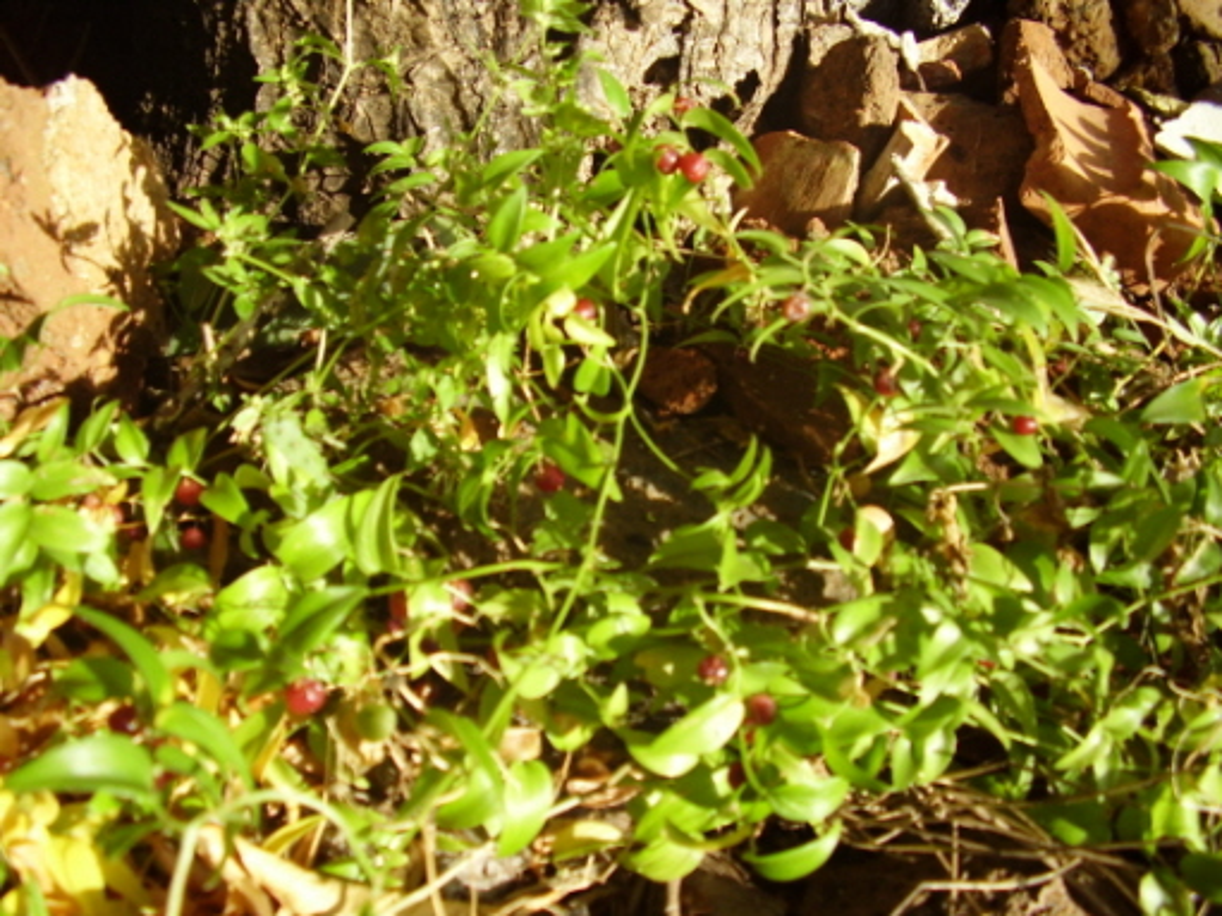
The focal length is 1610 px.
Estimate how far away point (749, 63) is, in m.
0.55
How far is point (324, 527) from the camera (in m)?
0.40
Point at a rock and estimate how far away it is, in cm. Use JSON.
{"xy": [1103, 178], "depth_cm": 51.9}
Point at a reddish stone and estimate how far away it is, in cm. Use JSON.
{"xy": [802, 182], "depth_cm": 52.2}
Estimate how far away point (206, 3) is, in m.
0.52
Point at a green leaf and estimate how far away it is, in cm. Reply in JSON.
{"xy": [689, 737], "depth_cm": 37.7}
